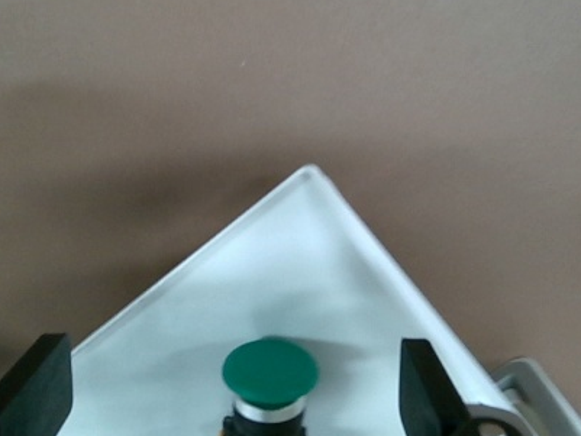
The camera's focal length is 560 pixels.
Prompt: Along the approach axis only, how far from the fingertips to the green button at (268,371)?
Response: ~56 millimeters

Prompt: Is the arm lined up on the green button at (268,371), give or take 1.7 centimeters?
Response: no

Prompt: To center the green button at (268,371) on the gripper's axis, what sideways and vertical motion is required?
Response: 8 millimeters right, then 36 millimeters down

